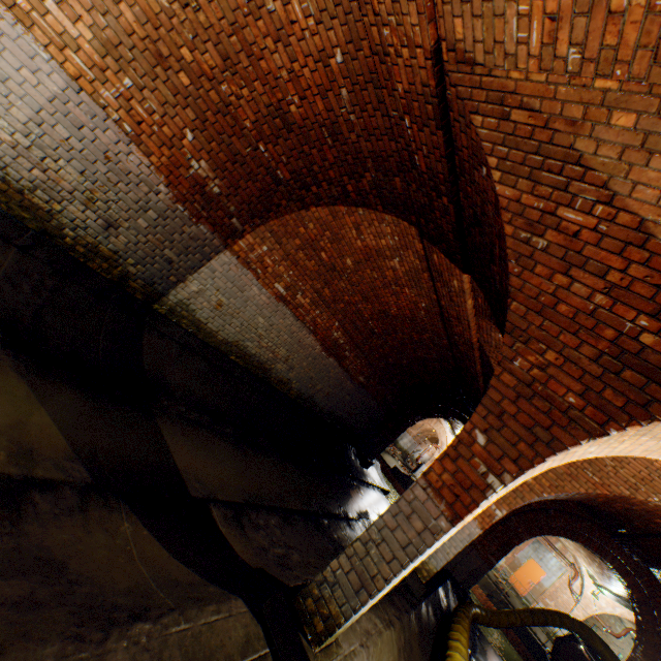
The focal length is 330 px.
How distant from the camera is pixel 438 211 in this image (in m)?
4.32

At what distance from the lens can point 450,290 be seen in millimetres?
5844

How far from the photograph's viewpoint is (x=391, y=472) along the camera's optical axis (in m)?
24.4

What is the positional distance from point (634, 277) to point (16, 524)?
456cm

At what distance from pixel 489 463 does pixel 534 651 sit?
23326 millimetres

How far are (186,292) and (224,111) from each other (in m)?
2.84

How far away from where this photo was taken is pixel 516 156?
2703 mm

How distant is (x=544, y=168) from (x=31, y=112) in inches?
200

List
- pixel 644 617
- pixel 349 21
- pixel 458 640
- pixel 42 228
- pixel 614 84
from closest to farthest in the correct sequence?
pixel 614 84 → pixel 349 21 → pixel 42 228 → pixel 458 640 → pixel 644 617

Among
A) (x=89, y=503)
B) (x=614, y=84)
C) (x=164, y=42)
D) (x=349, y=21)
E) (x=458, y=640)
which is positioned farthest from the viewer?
(x=458, y=640)

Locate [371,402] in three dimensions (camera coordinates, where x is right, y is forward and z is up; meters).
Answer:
(1.48, 12.01, -2.61)

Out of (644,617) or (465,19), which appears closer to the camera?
(465,19)

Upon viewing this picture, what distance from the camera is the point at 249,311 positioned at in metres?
6.67

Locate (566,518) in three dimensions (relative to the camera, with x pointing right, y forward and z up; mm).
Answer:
(6968, 9758, -5565)

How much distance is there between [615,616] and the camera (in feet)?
81.5

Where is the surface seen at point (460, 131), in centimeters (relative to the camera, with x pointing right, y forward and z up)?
(125, 318, 191)

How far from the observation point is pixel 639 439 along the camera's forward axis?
2.70 m

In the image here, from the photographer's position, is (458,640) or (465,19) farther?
(458,640)

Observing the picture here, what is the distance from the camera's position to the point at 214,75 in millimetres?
3984

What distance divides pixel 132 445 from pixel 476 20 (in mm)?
5145

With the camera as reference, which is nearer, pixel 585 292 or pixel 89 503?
pixel 585 292

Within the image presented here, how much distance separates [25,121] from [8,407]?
9.95 feet

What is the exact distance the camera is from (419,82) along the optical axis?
9.94 ft
